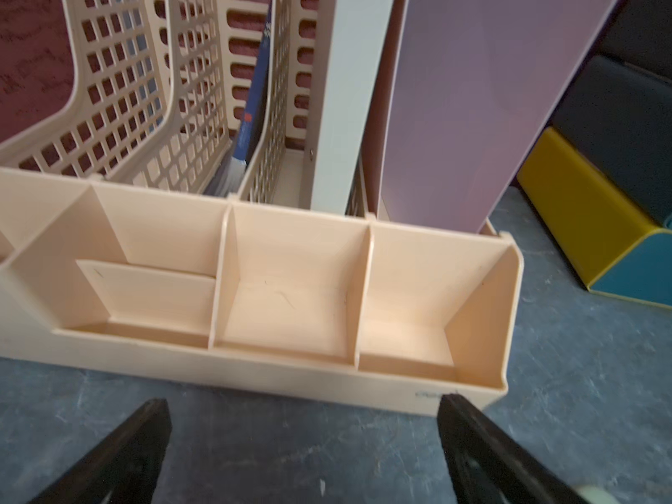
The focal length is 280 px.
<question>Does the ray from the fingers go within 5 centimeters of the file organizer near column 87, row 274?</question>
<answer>No.</answer>
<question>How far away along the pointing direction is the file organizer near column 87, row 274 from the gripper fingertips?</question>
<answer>Still 7.4 centimeters.</answer>
